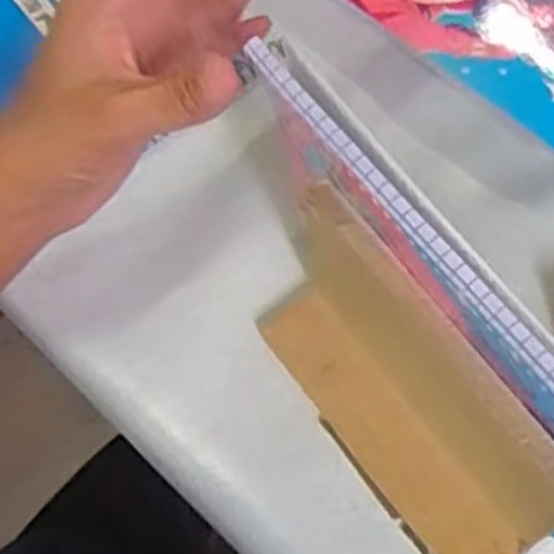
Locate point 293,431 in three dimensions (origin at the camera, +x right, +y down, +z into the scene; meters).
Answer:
(0.008, 0.074, 0.418)

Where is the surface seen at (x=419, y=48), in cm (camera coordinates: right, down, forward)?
(7.2, -11.2, 46.0)

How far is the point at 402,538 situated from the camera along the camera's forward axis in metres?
0.397

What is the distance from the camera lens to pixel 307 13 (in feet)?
1.569

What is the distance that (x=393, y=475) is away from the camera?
0.401 metres

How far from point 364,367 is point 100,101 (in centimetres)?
16.7

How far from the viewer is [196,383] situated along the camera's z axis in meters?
0.429

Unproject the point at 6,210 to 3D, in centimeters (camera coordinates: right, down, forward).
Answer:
(-10.3, -2.4, 36.0)

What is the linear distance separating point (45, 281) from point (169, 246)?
6.4 centimetres

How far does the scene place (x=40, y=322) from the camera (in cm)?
45.7

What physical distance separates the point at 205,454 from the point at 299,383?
5.6 centimetres

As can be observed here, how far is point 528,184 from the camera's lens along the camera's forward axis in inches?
17.87

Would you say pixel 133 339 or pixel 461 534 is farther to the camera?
pixel 133 339

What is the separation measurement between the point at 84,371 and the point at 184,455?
0.068 metres

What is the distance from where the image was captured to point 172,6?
1.201 ft

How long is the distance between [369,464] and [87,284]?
16.9 cm

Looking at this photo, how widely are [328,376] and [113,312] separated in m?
0.114

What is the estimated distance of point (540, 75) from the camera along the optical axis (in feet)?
1.464

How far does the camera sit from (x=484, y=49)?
1.492ft
